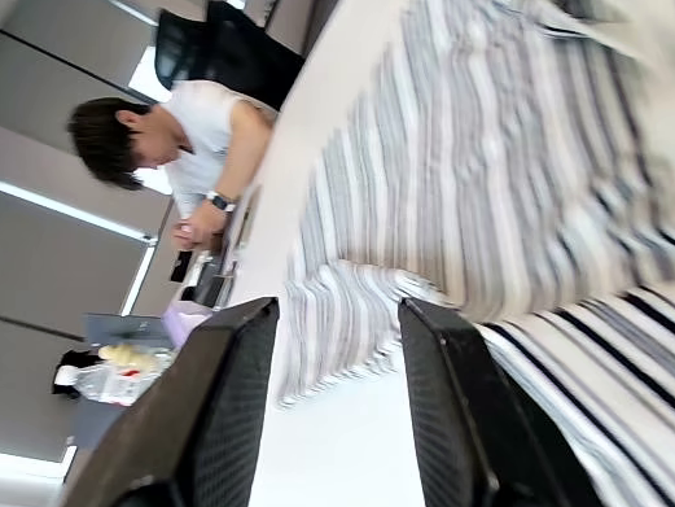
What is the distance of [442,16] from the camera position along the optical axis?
0.37 m

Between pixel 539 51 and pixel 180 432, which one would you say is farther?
pixel 539 51

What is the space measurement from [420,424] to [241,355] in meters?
0.04

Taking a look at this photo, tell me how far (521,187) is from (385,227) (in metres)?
0.13

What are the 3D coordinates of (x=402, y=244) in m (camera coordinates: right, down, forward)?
(0.051, -0.007, 0.306)

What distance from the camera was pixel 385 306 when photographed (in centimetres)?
28.1

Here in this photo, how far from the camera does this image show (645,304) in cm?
13.0

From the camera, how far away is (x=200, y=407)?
2.24 inches

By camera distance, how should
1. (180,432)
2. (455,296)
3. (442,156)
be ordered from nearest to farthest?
(180,432) < (455,296) < (442,156)

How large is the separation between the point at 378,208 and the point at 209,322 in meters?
0.30

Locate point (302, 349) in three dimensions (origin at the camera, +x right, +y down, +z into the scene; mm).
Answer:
(-35, 96, 386)

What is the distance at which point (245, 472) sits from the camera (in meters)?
0.07

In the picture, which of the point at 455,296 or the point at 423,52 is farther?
the point at 423,52

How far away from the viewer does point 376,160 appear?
0.40 metres

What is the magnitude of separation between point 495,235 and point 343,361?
0.497ft

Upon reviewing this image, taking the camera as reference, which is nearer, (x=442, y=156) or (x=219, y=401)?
(x=219, y=401)

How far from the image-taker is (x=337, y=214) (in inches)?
16.81

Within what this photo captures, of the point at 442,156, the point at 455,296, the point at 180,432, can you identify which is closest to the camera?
the point at 180,432

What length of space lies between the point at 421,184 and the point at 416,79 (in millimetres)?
129

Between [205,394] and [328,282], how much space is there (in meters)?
0.32

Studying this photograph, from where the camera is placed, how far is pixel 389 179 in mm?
364

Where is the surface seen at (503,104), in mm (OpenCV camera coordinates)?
(109, -97, 264)

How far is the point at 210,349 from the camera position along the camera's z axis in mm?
69
